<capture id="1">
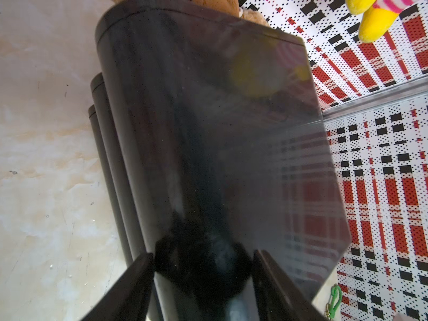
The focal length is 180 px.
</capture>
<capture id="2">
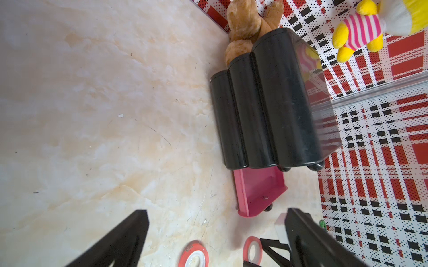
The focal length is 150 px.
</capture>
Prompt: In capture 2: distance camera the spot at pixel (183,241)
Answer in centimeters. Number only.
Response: 24.7

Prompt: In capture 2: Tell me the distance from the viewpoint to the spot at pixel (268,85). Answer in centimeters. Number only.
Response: 23.1

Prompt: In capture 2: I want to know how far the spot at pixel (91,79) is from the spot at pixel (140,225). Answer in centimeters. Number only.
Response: 21.1

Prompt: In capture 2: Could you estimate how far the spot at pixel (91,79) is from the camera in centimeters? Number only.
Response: 20.9

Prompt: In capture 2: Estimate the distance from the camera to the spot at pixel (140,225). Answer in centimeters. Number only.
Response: 9.3

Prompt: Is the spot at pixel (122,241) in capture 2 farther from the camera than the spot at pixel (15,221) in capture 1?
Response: no

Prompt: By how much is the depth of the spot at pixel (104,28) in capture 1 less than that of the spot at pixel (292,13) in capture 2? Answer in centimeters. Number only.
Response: 33.8

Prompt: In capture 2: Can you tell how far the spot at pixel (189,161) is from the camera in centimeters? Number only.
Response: 28.1

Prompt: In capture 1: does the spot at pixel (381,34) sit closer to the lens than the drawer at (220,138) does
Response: no

